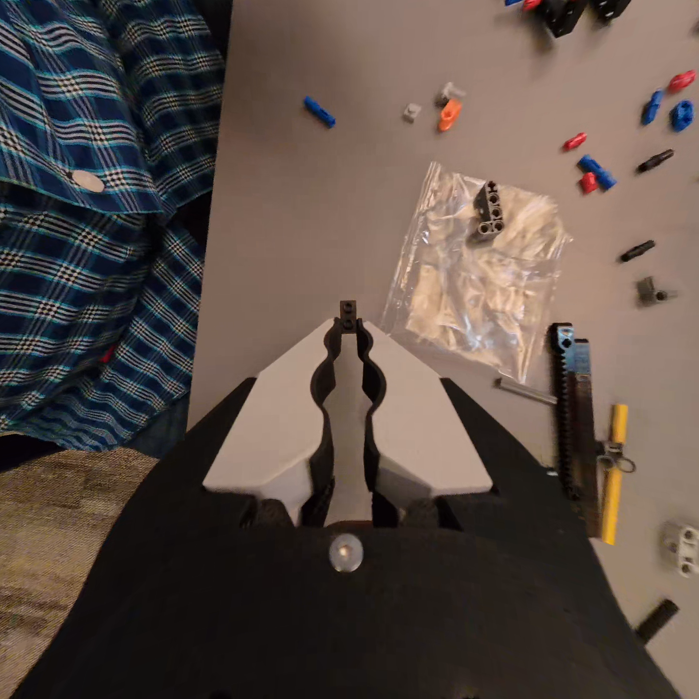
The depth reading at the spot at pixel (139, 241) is 18.2 centimeters.
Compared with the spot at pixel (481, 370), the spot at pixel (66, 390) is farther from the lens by 4.7 centimeters.
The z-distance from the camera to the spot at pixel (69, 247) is 14.5 centimeters.
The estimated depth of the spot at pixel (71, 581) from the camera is 90.3 centimeters.
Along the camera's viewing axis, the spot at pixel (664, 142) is 16.9 centimeters out.
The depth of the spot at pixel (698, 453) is 15.4 centimeters.
